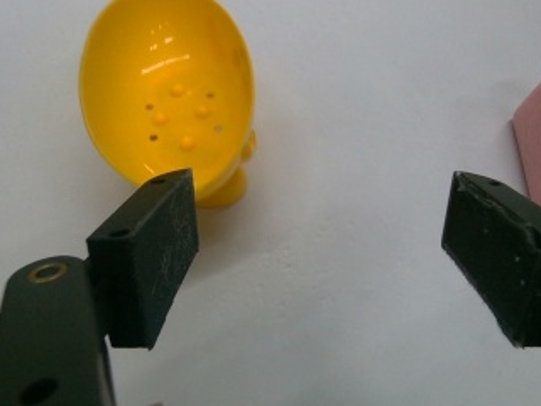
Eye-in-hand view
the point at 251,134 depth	0.161 m
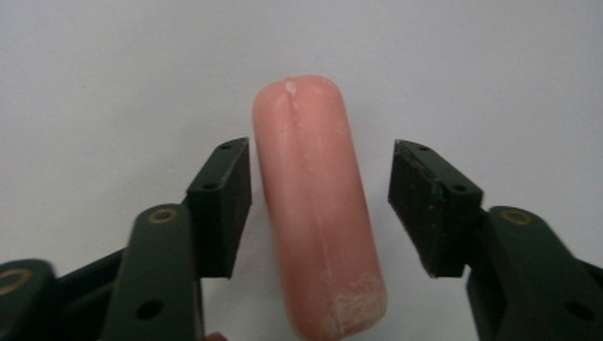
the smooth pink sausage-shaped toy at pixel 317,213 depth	0.087 m
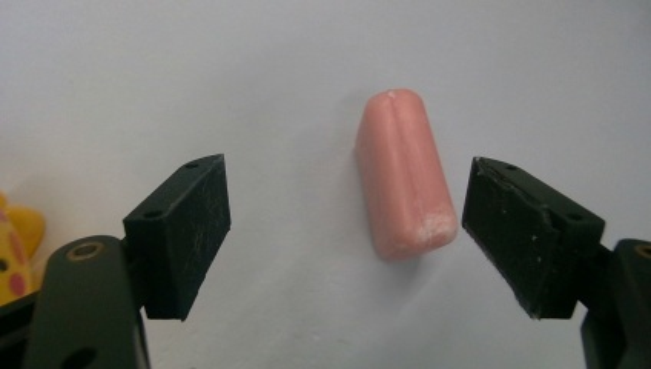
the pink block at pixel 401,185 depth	0.146 m
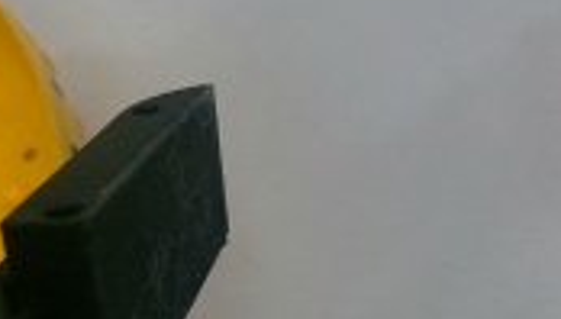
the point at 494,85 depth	0.229 m
